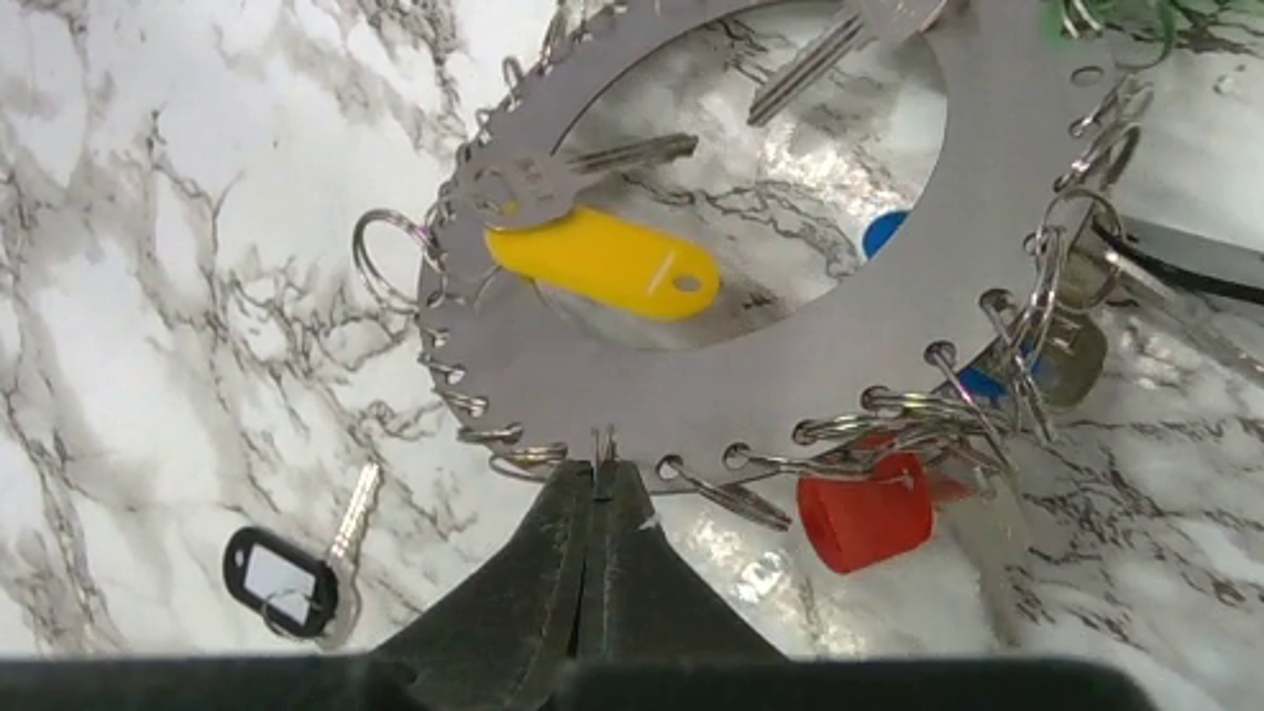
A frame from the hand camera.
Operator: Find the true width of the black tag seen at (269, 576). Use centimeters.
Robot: ~2.3 cm
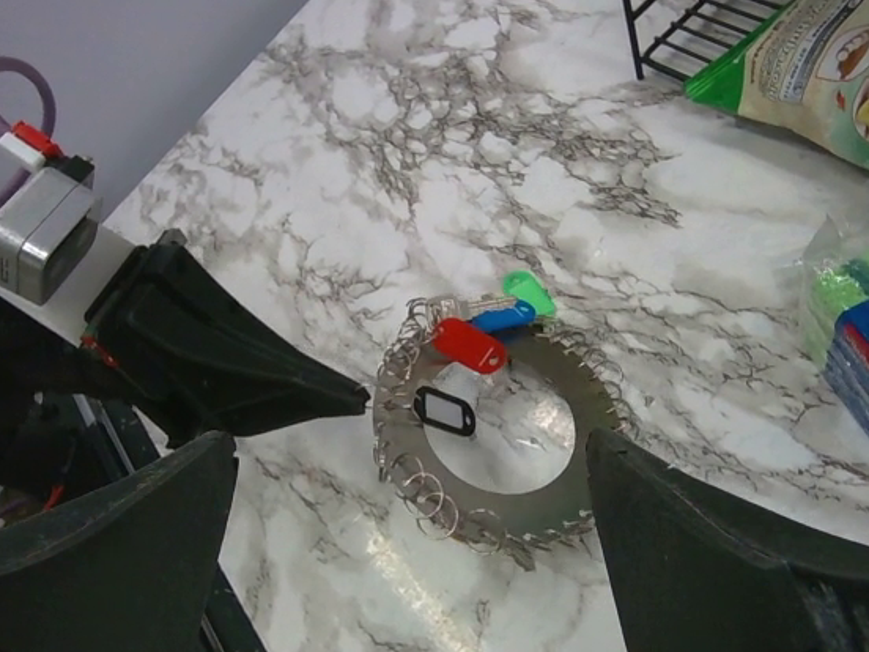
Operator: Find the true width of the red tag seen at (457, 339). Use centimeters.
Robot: ~2.2 cm
